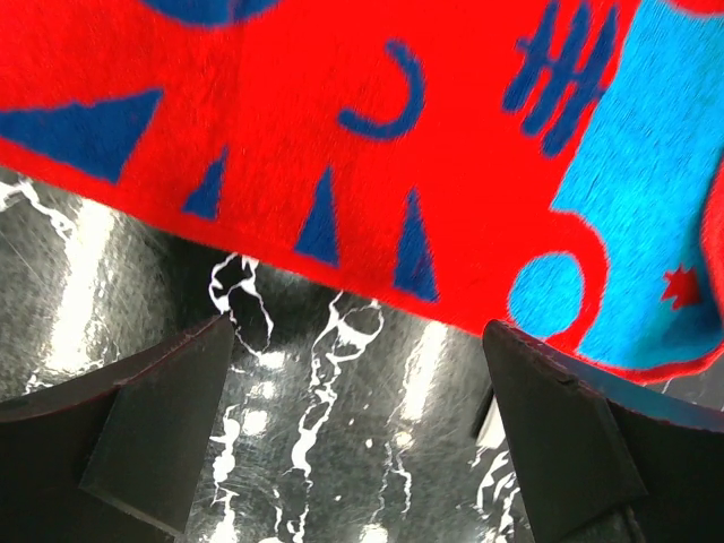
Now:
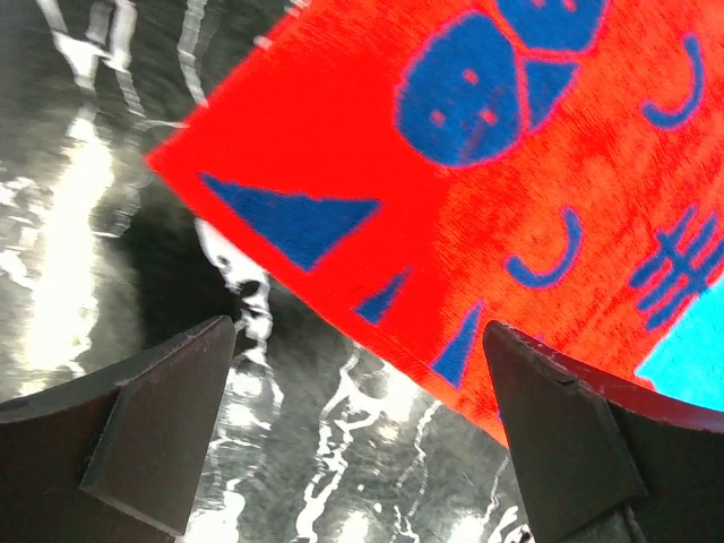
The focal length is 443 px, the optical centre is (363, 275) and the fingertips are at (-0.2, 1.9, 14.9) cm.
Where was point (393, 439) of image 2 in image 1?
[382, 371]
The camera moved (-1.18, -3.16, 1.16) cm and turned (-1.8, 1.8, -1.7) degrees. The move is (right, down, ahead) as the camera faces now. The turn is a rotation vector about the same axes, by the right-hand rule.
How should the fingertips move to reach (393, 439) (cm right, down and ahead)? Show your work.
In image 1: (382, 371)
Lens distortion: small
Corrected for the turn = (382, 371) rotated by (1.8, -1.8, 1.7) degrees = (365, 357)
Disparity in y = 357 − 439 = -82 px
Pixels from centre = 357 − 275 = 82 px
Depth = (focal length × move down − pixels from centre × move ahead) / disparity = (443 × (-3.16) − 82 × 1.16) / (-82) = (-1399.88 − 95.12) / (-82) = -1495 / (-82) = 18.2 cm
Right of the camera = (x − centre x) × depth / focal length = (393 − 363) × 18.2 / 443 = 1.2 cm
Down from the camera = (y − centre y) × depth / focal length = (439 − 275) × 18.2 / 443 = 6.7 cm
Offset = (right, down, depth) − fingertips = (1.2, 6.7, 18.2) − (-0.2, 1.9, 14.9) = (1.4, 4.8, 3.3) cm
Between the fingers? no
